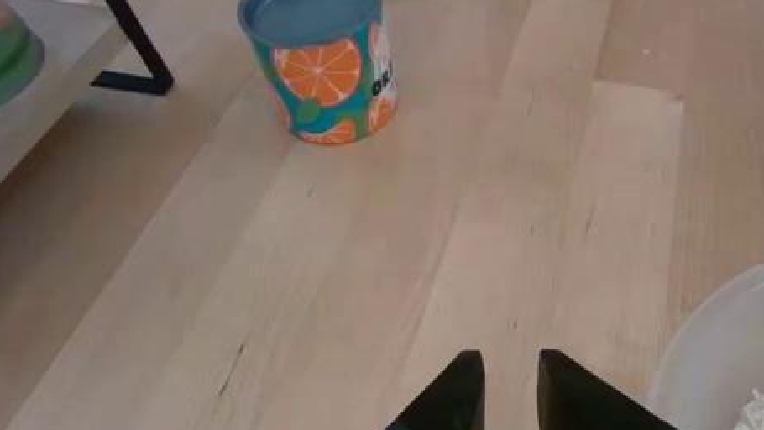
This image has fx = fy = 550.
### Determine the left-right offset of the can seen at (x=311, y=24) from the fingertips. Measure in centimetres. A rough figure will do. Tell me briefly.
From here, 8 cm left.

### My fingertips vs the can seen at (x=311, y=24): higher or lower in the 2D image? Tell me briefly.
In the 2D image, the fingertips appear lower than the can seen at (x=311, y=24).

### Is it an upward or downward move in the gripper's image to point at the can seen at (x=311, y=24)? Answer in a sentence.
I'd say up.

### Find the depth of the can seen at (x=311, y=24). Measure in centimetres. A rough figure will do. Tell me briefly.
About 25 cm from the camera.

